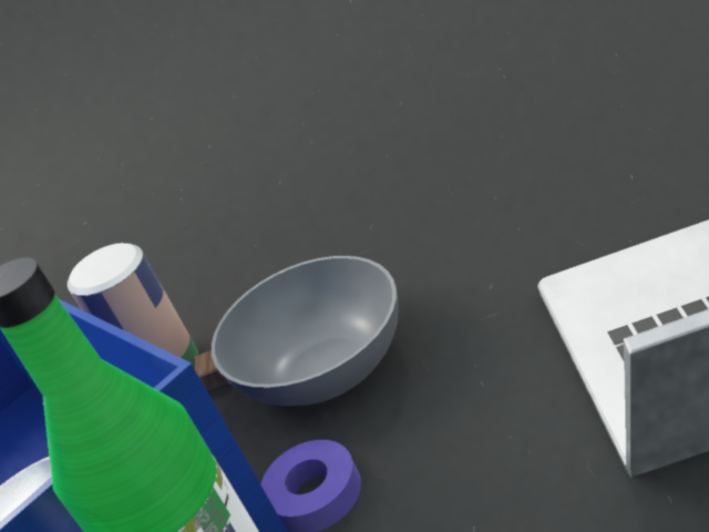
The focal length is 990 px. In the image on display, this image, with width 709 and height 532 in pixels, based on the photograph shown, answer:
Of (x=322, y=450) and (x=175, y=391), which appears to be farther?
(x=322, y=450)

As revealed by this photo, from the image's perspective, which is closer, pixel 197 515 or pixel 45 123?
pixel 197 515

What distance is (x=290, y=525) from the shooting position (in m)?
0.685

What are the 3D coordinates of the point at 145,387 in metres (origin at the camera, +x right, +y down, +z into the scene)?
(-0.107, 0.062, 0.513)

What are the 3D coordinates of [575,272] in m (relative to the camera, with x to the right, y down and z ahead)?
(0.178, 0.005, 0.794)

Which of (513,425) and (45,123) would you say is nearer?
(513,425)

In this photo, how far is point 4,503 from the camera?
0.729 metres

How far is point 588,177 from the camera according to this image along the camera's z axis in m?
0.917

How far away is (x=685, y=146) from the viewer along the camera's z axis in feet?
2.969

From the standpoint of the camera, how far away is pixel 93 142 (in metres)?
1.387

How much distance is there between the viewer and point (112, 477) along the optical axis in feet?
1.602

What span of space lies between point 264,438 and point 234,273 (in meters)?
0.251

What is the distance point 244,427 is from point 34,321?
1.176ft

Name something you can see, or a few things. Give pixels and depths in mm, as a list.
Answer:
- bowl (308, 330): 857 mm
- bottle (108, 423): 486 mm
- can (130, 298): 815 mm

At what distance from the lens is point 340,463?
70.1cm

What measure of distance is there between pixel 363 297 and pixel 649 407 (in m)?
0.357

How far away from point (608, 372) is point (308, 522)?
233 mm

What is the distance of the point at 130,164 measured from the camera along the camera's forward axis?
1286 mm
